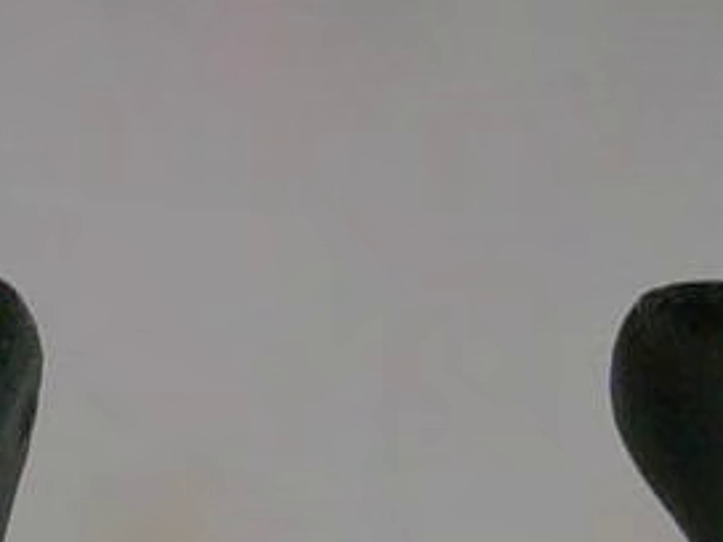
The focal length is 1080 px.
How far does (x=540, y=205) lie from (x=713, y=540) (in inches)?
7.49

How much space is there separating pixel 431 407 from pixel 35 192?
0.100m

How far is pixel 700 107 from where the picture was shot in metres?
0.369

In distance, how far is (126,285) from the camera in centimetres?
21.0

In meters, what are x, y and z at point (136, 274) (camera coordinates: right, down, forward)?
(-0.046, 0.001, 0.214)

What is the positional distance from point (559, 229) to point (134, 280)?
11.1cm

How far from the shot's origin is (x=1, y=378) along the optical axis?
0.088 meters

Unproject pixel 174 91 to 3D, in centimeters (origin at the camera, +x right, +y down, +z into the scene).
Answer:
(-5.3, -5.0, 29.3)

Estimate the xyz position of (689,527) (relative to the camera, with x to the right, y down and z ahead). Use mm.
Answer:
(29, 23, 99)

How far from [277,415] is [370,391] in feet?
0.065

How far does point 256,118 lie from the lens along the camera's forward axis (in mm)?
291

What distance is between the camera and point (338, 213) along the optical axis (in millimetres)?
254

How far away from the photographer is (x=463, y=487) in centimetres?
18.3

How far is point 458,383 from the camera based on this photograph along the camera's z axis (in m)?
0.207

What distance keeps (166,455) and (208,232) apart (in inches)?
2.79

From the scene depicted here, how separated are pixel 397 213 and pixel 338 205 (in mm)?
14

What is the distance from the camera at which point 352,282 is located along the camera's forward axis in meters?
0.230

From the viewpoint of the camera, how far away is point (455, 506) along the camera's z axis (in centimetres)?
17.9
